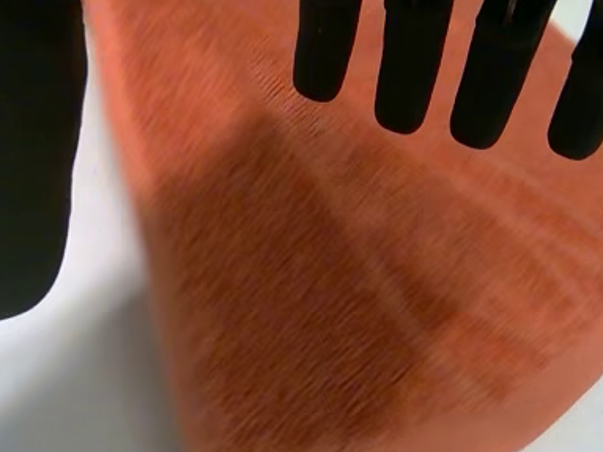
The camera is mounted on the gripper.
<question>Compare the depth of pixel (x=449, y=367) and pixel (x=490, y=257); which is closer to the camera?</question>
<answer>pixel (x=449, y=367)</answer>
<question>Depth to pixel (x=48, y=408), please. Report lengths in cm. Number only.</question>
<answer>16.6</answer>
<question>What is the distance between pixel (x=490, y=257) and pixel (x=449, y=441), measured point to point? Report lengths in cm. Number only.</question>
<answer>8.8</answer>
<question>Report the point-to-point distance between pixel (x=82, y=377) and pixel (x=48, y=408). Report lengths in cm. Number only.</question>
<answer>1.2</answer>
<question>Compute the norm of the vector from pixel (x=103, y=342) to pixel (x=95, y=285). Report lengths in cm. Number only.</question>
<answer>1.9</answer>
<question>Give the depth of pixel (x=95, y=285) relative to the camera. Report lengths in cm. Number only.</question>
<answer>19.0</answer>
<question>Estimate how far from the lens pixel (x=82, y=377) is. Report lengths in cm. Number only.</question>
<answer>17.3</answer>
